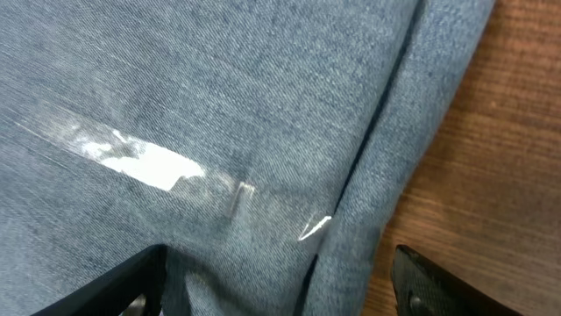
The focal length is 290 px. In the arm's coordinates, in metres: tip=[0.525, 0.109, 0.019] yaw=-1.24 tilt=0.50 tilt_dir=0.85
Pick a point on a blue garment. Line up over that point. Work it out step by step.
Blue garment: at (238, 89)
Where the gripper would land: (278, 259)
Offset right in the image: about -0.012 m
Offset up in the image: about 0.056 m
Image right, in the arm's axes = (cos(yaw), sin(yaw)) = (cos(-1.24), sin(-1.24)) = (0.325, -0.946)
Image up, in the arm's axes = (-sin(yaw), cos(yaw)) = (0.946, 0.325)
Move = offset right * image right + offset up * image up = -0.012 * (0.325, -0.946) + 0.056 * (0.946, 0.325) = (0.049, 0.030) m
Goal = tip + move = (0.525, 0.109) + (0.049, 0.030) = (0.574, 0.139) m
Length of the move = sqrt(0.049^2 + 0.030^2) = 0.057 m
Already lined up (within 0.02 m)? 0.057 >= 0.02, so no
